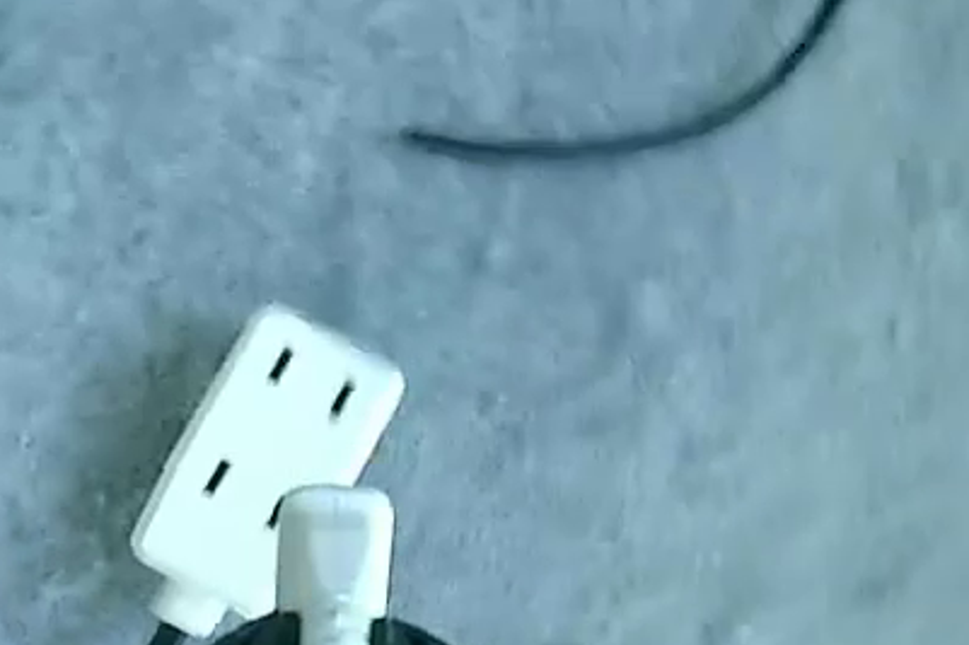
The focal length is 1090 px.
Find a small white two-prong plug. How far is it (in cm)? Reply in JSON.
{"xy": [337, 527], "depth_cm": 13.5}
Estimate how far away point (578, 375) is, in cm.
21.3
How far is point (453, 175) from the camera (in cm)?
20.2
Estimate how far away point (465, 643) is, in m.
0.213
